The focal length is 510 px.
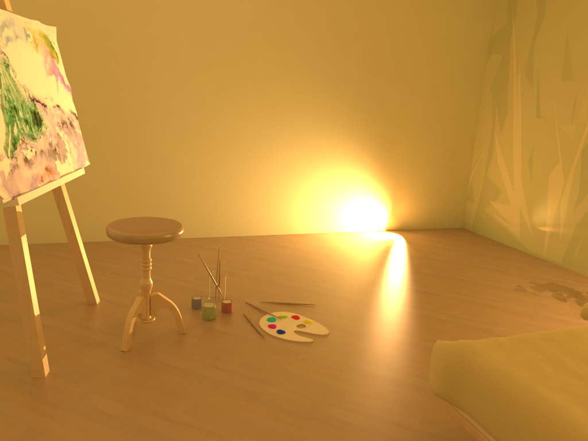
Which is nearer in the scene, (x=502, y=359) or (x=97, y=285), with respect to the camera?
(x=502, y=359)

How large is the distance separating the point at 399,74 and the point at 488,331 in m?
2.54

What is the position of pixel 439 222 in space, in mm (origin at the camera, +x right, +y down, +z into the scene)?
(1427, 20, 4991)

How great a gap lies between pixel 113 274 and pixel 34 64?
1415 millimetres

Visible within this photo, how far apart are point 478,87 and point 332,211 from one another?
5.98 feet

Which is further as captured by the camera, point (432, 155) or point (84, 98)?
point (432, 155)

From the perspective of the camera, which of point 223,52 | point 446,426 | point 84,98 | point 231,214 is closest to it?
point 446,426

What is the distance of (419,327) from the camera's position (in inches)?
108

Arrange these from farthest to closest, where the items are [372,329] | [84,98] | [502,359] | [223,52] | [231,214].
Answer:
1. [231,214]
2. [223,52]
3. [84,98]
4. [372,329]
5. [502,359]

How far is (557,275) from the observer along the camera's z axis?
3.78 m

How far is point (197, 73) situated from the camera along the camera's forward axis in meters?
3.87

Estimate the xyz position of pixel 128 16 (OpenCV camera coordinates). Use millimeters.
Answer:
(-1172, -1445, 3615)

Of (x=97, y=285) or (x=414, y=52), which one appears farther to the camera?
(x=414, y=52)

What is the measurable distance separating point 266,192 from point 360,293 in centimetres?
146

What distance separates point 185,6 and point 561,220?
331 centimetres

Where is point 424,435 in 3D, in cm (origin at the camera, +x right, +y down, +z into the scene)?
(47, 78, 185)

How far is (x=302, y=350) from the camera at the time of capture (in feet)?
7.93

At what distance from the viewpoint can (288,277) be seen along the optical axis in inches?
133

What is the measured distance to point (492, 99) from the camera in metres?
4.67

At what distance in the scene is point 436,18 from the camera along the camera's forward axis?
445 cm

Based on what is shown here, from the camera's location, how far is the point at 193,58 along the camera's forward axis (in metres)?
3.83

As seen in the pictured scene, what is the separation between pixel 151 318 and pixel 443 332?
150 centimetres

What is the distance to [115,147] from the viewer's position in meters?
3.79
